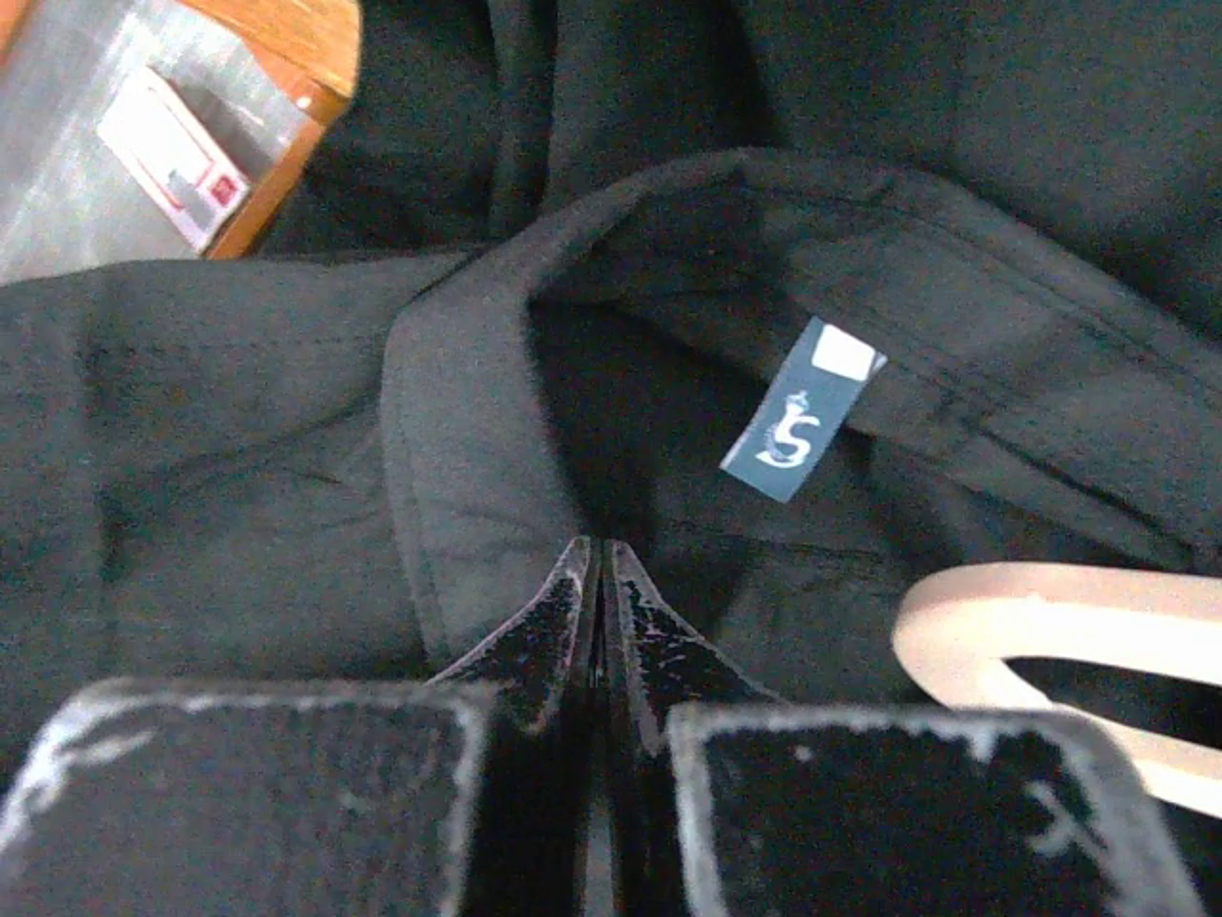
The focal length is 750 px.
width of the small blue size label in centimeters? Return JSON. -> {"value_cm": 1.6}
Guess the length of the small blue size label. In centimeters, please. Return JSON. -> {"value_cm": 3.7}
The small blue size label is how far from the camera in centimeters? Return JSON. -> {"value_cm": 15.4}
